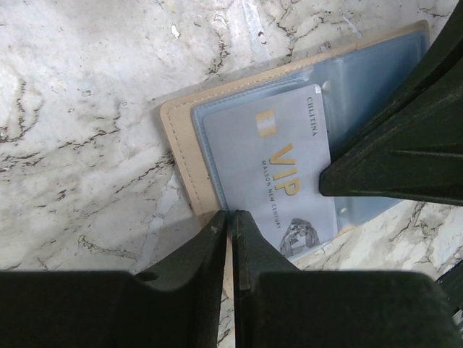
Report fingertip-to-white VIP card @ [267, 138] range. In centimeters, please. No need to be exact.
4 cm

